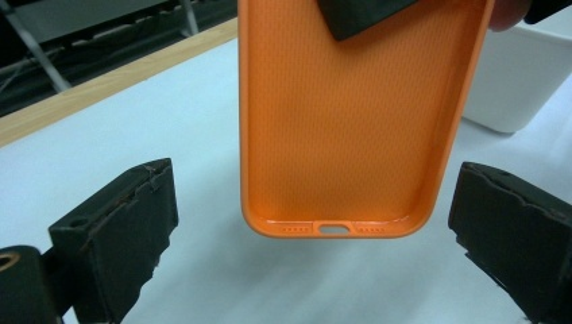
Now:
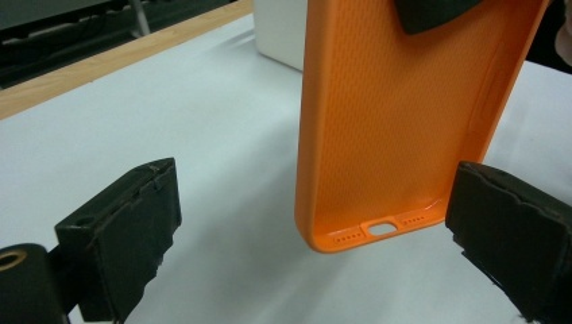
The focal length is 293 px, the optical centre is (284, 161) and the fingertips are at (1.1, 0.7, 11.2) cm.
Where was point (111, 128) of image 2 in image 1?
[161, 124]
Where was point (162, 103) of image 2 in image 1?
[208, 100]
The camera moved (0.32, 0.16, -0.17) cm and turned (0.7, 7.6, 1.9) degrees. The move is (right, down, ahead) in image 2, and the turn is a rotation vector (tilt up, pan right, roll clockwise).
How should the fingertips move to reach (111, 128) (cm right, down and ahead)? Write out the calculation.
Match in image 1: (161, 124)
Lens distortion: small
Without the rotation = (161, 124) rotated by (-0.7, -7.6, -1.9) degrees = (111, 130)
Parallax in y = 130 - 128 = 2 px, too small to triangulate
Depth ~ 28.0 cm
Right of the camera ~ -16.7 cm
Down from the camera ~ -3.2 cm
Offset = (right, down, depth) - fingertips = (-16.7, -3.2, 28.0) - (1.1, 0.7, 11.2) = (-17.8, -3.9, 16.8) cm
Would closing now pinch that exact spot? no
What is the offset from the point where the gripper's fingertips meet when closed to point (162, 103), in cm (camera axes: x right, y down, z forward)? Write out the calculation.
Match in image 1: (208, 100)
Lens distortion: small
Without the rotation = (208, 100) rotated by (-0.7, -7.6, -1.9) degrees = (163, 104)
Parallax in x = 163 - 162 = 1 px, too small to triangulate
Depth ~ 30.9 cm
Right of the camera ~ -13.0 cm
Down from the camera ~ -6.2 cm
Offset = (right, down, depth) - fingertips = (-13.0, -6.2, 30.9) - (1.1, 0.7, 11.2) = (-14.1, -6.9, 19.7) cm
Would closing now pinch that exact spot? no
